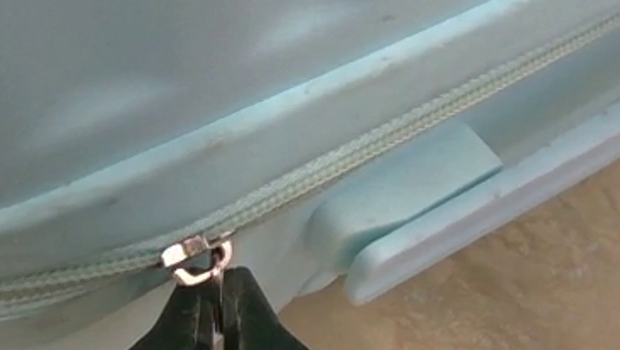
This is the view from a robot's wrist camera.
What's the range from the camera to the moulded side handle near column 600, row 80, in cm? approximately 20.6 cm
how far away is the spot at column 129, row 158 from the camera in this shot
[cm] approximately 10.7 cm
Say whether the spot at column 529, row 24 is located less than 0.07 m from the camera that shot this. no
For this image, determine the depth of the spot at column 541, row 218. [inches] approximately 10.8 in
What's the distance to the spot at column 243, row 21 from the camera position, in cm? approximately 10.3 cm
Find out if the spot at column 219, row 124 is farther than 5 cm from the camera yes
